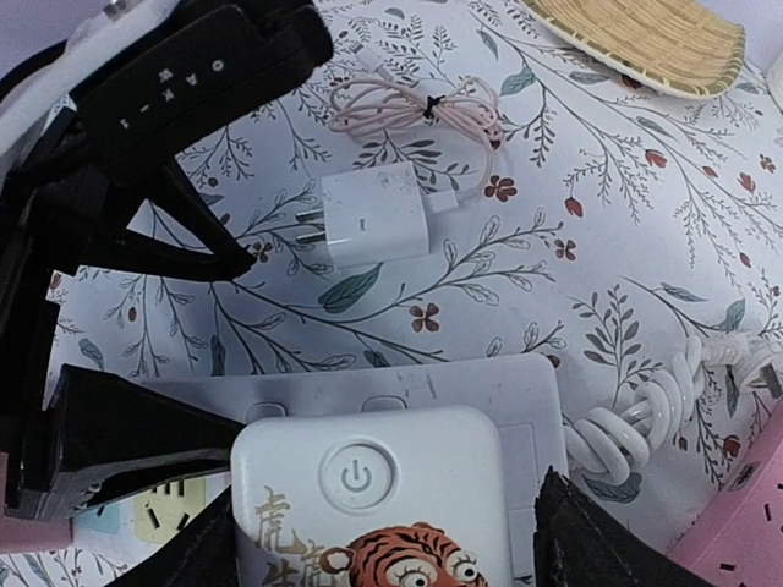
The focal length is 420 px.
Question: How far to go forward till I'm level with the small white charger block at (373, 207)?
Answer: Estimated 11 cm.

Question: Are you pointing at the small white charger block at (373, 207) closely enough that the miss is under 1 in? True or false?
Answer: false

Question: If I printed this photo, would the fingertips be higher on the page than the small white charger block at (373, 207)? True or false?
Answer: False.

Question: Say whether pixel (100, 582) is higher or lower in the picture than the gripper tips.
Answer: In the picture, pixel (100, 582) appears lower than the gripper tips.

